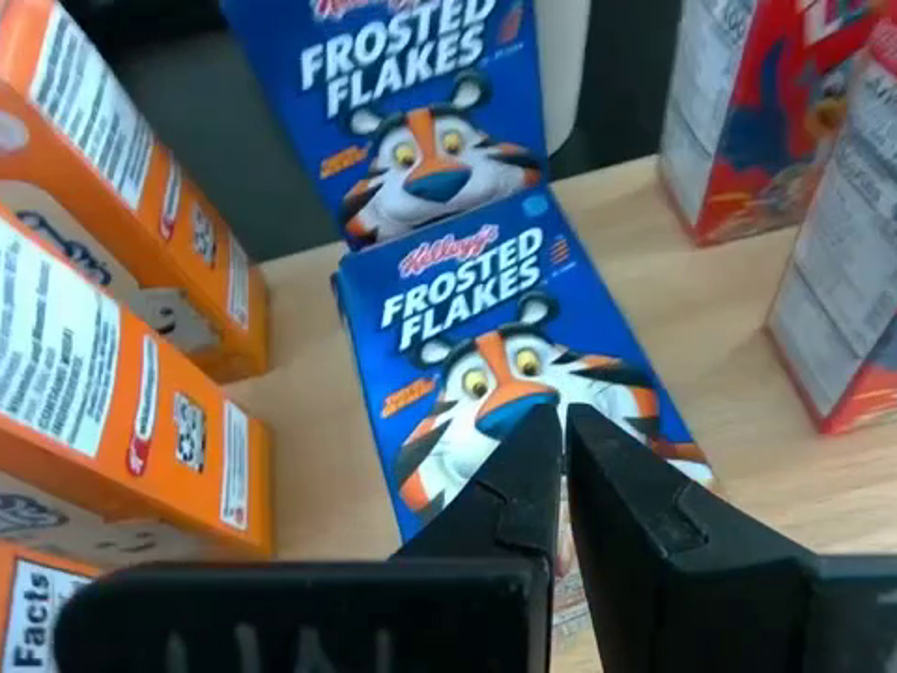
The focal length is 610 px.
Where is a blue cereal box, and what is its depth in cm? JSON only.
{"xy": [398, 77], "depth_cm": 16.1}
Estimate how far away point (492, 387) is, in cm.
15.7
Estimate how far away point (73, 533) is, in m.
0.134
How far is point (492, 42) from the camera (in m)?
0.159
